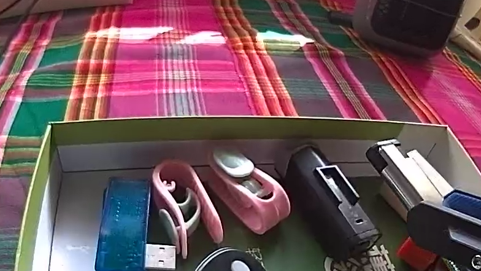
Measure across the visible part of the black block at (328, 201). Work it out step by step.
Physical size ≈ 2.9 cm
Opposite edges: (305, 217), (353, 186)
Size in pixels = √((353 − 305)² + (217 − 186)²) = 57 px
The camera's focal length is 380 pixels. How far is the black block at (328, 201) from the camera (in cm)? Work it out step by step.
Depth = focal length × physical size ÷ size in pixels = 380 × 2.9 ÷ 57 = 19.3 cm
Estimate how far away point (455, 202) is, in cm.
15.5
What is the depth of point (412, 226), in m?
0.150
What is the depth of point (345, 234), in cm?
17.7
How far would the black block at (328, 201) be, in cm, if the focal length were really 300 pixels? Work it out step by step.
Depth = focal length × physical size ÷ size in pixels = 300 × 2.9 ÷ 57 = 15.3 cm
